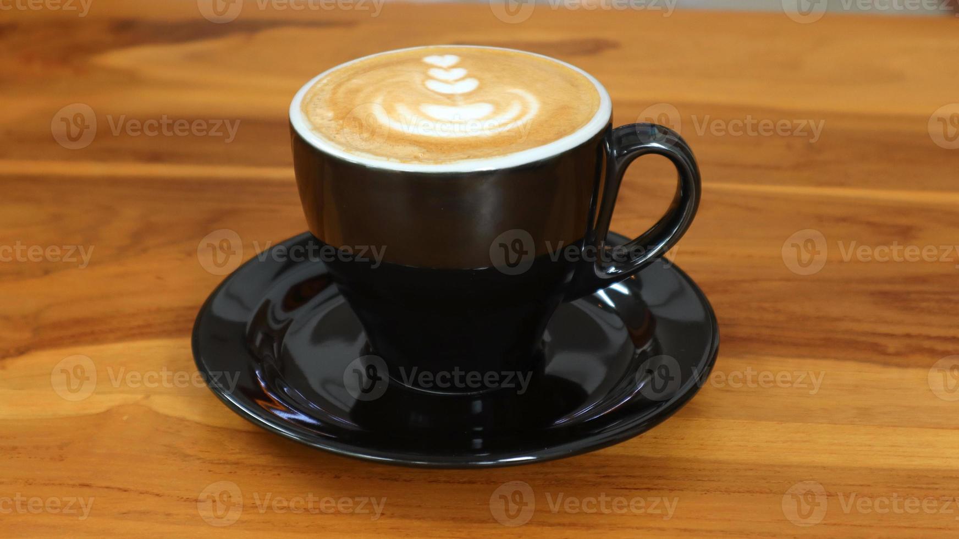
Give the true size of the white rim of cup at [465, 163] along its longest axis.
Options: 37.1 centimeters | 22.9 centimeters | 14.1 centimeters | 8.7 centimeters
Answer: 8.7 centimeters
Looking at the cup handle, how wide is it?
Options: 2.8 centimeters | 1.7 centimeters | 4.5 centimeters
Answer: 2.8 centimeters
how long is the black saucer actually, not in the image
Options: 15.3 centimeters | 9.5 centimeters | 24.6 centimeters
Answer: 15.3 centimeters
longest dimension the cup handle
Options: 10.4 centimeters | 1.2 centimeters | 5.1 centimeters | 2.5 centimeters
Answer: 5.1 centimeters
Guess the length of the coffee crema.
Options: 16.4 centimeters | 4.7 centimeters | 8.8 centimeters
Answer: 8.8 centimeters
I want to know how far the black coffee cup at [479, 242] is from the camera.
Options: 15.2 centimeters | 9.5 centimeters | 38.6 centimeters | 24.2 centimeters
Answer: 38.6 centimeters
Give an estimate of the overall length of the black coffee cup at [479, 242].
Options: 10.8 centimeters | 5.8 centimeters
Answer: 10.8 centimeters
